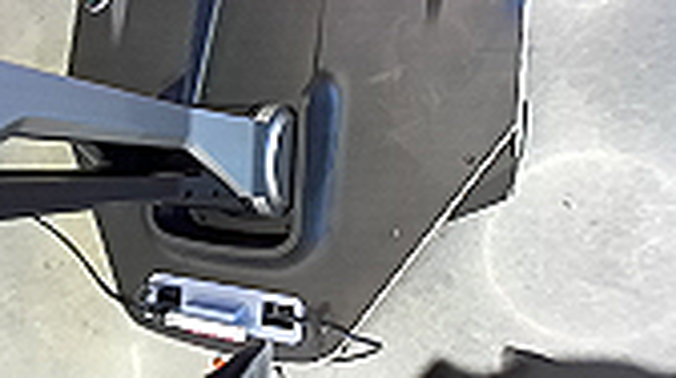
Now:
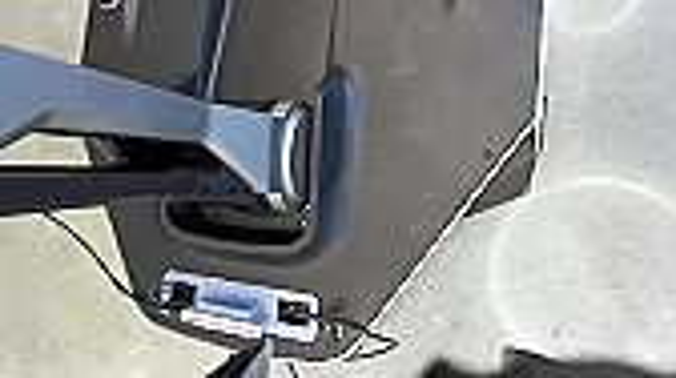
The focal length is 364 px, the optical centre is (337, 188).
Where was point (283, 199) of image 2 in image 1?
[267, 202]
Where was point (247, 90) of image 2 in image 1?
[234, 93]
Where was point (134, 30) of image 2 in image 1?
[122, 30]
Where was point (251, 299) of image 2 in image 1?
[237, 303]
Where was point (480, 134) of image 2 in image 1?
[463, 139]
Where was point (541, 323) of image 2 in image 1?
[527, 326]
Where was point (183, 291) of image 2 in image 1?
[169, 295]
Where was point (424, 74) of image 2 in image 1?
[408, 79]
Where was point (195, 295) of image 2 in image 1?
[181, 299]
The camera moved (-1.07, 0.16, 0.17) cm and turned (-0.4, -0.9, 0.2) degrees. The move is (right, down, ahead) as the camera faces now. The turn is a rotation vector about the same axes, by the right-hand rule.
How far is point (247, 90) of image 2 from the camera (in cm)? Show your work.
In image 1: (234, 93)
Lens distortion: small
Corrected for the turn = (234, 93) rotated by (0.4, 0.9, -0.2) degrees = (240, 91)
Parallax in x = 240 − 247 = -7 px, too small to triangulate
Depth ≈ 49.4 cm
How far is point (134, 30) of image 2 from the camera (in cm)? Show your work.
In image 1: (122, 30)
Lens distortion: small
Corrected for the turn = (122, 30) rotated by (0.4, 0.9, -0.2) degrees = (128, 29)
Parallax in x = 128 − 134 = -6 px, too small to triangulate
Depth ≈ 53.1 cm
